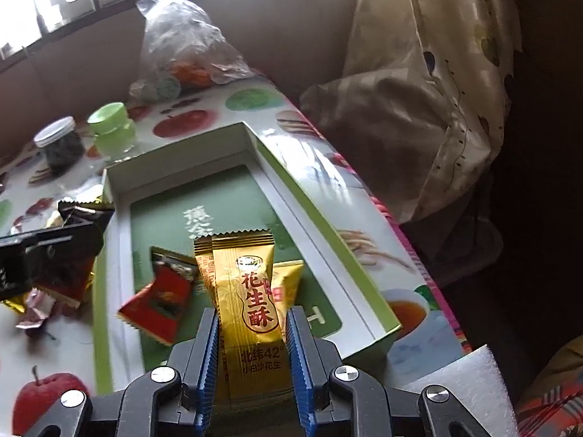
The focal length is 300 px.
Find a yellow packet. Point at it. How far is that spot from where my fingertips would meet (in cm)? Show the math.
Where the fingertips would meet: pixel (252, 320), depth ≈ 12.9 cm
Yellow packet: pixel (255, 352), depth ≈ 10.6 cm
Forward = object depth − fingertip depth = 10.6 − 12.9 = -2.3 cm
Right of the fingertips ≈ 0.1 cm
Down from the fingertips ≈ 0.6 cm
Distance = √(forward² + right² + down²) = √((-2.3)² + 0.1² + 0.6²) = 2.4 cm
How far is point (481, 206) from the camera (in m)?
0.517
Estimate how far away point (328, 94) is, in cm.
58.2
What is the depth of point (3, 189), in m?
0.398
